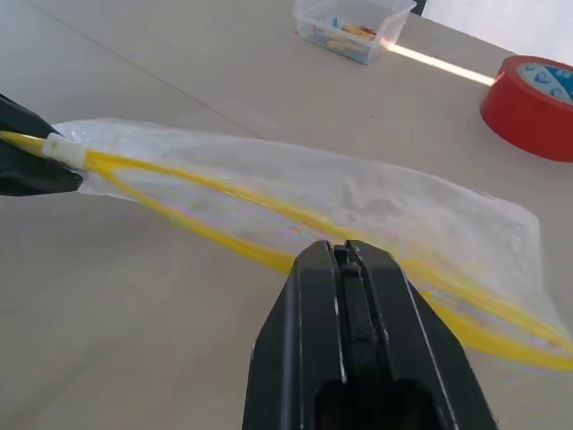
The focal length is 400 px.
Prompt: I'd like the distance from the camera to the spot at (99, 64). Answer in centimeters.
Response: About 33.1 cm

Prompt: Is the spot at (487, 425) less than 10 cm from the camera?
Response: Yes

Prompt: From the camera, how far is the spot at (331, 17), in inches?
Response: About 17.9 in

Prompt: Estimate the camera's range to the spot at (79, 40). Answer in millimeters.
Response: About 356 mm

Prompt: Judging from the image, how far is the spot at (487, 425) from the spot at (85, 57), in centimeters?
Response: About 38.0 cm

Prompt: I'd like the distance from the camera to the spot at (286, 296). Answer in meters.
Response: About 0.074 m

